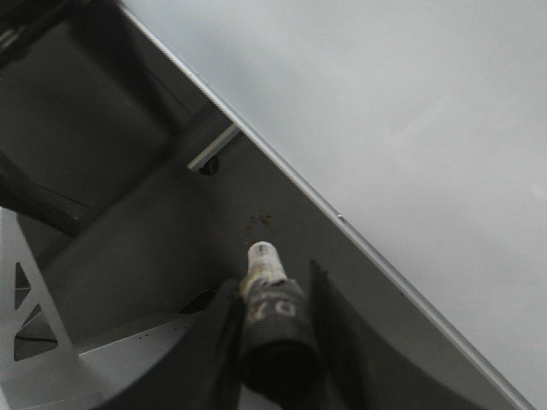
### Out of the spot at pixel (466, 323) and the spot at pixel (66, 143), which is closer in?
The spot at pixel (466, 323).

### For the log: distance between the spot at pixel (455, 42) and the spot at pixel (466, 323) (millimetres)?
231 millimetres.

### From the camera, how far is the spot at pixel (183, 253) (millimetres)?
1280 millimetres.

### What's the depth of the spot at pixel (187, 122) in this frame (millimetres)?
1295 millimetres.

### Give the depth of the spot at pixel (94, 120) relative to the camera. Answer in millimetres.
1048 millimetres.

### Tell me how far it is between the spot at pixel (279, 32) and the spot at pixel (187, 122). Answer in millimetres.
946 millimetres.

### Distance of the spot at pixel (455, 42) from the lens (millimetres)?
260 millimetres.

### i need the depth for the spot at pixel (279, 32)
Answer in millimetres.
389 millimetres.

